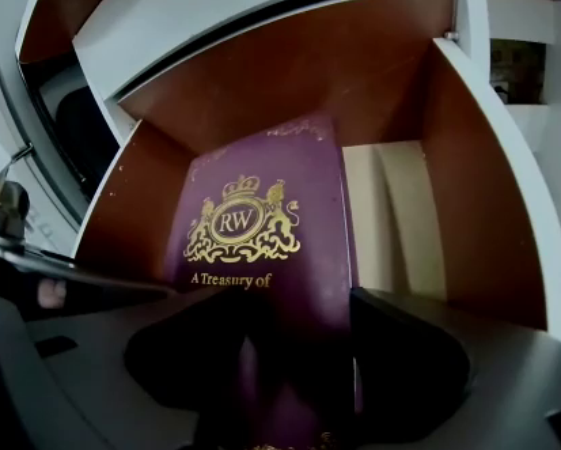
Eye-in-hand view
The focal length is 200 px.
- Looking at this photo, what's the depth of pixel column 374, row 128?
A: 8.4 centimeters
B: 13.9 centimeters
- B
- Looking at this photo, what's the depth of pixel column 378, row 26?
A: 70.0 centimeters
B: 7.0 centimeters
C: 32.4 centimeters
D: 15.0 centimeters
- B
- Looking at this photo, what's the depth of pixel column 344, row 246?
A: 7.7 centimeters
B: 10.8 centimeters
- B
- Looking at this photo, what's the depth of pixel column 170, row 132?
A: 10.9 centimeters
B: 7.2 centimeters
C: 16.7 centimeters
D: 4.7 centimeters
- C
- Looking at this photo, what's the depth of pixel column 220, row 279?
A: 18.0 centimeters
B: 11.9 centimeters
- B
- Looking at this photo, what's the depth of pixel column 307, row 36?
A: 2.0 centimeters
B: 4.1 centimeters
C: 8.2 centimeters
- C
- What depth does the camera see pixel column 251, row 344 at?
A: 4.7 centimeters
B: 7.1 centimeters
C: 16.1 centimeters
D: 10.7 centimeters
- D
